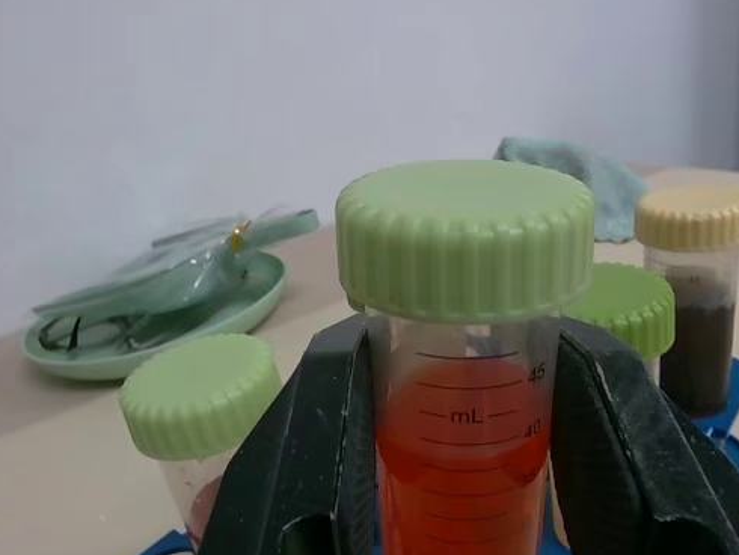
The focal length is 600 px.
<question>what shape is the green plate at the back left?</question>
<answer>round and shallow</answer>
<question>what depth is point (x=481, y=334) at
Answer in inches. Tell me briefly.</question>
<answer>It's roughly 3 inches from the lens.</answer>
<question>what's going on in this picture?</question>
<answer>a black gripper is holding a clear tube of red liquid with a light green cap, with other capped tubes, a green plate and a cloth on the table around it.</answer>
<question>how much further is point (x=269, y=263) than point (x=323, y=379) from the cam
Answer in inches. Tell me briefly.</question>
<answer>That's about 16 inches.</answer>
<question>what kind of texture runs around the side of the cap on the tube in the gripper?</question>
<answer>vertical ridges</answer>
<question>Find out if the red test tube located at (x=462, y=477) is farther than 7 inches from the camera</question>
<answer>no</answer>
